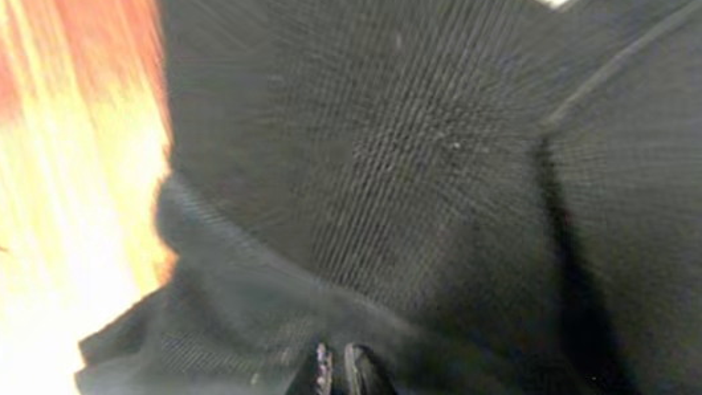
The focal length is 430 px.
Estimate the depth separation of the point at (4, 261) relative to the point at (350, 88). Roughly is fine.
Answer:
~5 cm
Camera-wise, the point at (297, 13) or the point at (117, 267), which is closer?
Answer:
the point at (297, 13)
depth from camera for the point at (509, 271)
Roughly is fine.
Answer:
~12 cm
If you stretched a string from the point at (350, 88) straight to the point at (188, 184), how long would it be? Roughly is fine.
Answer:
~6 cm
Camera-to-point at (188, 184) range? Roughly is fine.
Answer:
~14 cm
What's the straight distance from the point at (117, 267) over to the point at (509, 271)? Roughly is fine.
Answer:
~13 cm
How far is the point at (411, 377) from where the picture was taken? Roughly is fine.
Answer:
~13 cm
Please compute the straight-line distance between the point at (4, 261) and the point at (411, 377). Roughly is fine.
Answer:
~17 cm
